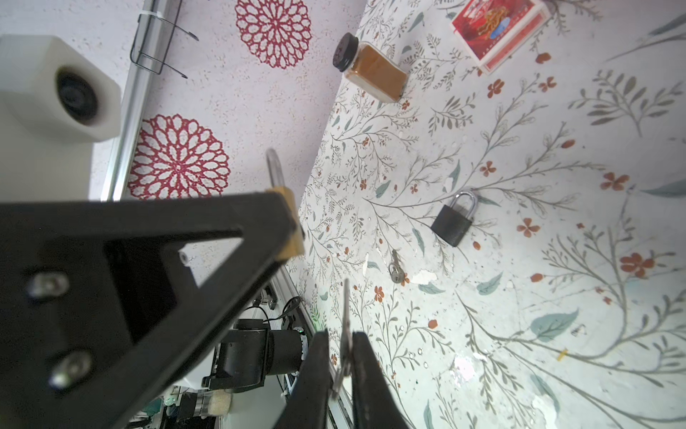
When listing objects in order starting from the image's left edge, does the black padlock come after or before the gripper? Answer in JSON.
Answer: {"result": "after"}
Scanning the camera image from right to left, does the black padlock show up later than the gripper? Answer in JSON.
Answer: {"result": "no"}
